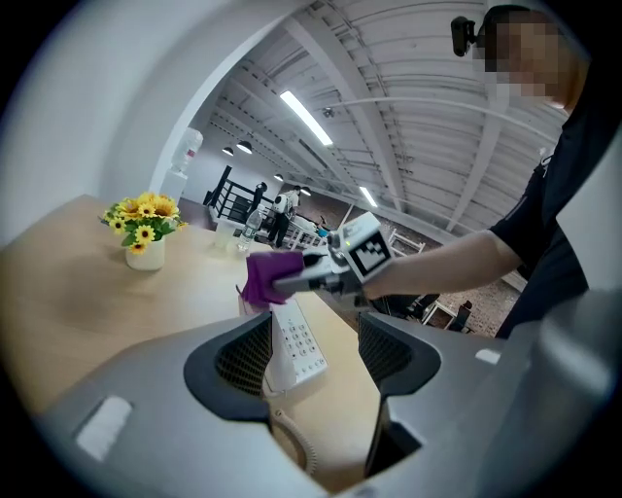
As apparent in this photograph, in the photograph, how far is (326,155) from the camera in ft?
11.89

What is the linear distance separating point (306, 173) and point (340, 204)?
1682 mm

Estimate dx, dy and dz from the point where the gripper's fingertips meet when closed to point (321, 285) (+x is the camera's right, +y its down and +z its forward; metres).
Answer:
(0.005, 0.009, 0.109)

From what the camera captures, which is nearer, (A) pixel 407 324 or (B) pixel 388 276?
(A) pixel 407 324

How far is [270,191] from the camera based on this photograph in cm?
543.6

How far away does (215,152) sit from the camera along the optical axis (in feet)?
13.39

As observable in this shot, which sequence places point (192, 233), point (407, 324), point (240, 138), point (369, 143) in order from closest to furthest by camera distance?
point (407, 324), point (192, 233), point (369, 143), point (240, 138)

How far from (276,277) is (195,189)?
19.250 feet

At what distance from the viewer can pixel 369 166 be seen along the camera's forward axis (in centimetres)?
333.1

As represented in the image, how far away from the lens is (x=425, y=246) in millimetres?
3775

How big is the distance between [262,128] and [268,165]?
5.338ft

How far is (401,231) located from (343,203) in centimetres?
222.0

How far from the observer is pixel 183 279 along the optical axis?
304mm

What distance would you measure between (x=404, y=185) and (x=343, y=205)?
2321 mm

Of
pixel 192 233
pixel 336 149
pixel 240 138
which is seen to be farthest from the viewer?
pixel 240 138

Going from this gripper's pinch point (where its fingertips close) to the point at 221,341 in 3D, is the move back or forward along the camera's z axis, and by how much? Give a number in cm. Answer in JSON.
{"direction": "back", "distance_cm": 6.3}

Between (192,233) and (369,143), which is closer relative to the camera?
(192,233)

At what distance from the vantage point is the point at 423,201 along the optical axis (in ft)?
10.54

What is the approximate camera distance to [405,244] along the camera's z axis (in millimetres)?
4153

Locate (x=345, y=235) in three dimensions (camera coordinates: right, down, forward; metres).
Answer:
(0.048, -0.013, 0.208)

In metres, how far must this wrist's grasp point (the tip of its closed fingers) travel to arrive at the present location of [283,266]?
0.14

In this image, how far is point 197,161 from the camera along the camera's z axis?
381.9cm

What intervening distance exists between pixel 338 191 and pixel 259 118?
3570 millimetres

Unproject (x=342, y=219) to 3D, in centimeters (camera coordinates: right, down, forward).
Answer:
(106.4, -89.8, 507.7)

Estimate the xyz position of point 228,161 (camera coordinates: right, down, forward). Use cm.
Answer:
(-301.3, -299.1, 447.5)

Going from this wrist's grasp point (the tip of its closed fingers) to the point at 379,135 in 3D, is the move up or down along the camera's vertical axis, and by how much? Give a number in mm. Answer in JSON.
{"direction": "up", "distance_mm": 1769}

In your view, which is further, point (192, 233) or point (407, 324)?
point (192, 233)
